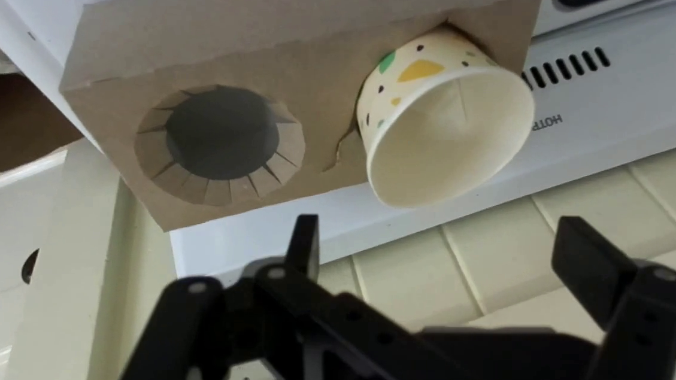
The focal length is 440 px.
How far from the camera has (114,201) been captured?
1.661 feet

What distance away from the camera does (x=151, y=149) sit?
0.223 metres

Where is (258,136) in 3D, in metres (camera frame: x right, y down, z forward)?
(-0.046, -0.032, 0.259)

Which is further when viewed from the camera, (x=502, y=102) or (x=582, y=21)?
(x=582, y=21)

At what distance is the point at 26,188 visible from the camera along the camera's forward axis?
0.649 m

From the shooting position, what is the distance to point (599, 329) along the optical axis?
29.0 cm

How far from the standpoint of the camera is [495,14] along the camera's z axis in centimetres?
20.1

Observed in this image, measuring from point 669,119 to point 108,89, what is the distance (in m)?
0.378

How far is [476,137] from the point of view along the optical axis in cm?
23.0

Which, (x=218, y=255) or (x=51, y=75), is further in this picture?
(x=218, y=255)

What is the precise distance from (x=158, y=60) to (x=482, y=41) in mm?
150

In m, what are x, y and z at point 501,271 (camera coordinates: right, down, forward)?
(0.129, 0.065, 0.343)

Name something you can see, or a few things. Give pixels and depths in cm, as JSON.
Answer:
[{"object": "box", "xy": [326, 13], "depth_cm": 20.4}, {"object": "paper cup", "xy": [450, 135], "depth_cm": 23.2}]

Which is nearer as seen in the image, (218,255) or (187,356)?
(187,356)

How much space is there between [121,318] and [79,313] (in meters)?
0.037

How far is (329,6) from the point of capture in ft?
0.683

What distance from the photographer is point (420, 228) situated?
0.354 m

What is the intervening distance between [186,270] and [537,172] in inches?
11.12
